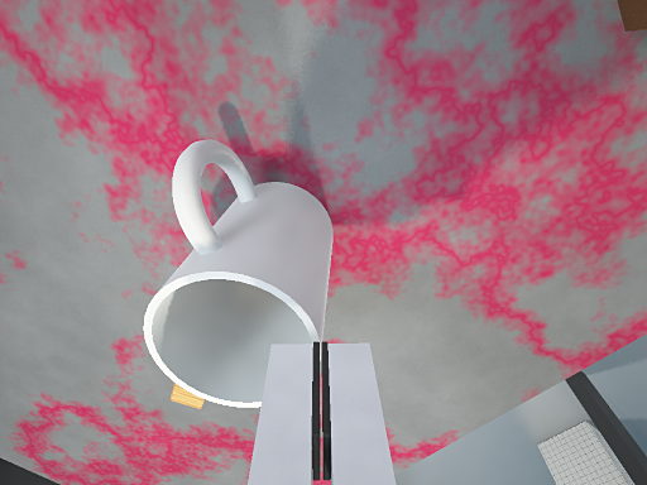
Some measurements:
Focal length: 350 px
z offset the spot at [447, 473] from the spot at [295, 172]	145 cm
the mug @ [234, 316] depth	19 cm
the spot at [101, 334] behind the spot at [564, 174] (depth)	8 cm
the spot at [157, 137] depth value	20 cm
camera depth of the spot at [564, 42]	17 cm
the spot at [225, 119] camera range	19 cm
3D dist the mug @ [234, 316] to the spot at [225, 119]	11 cm
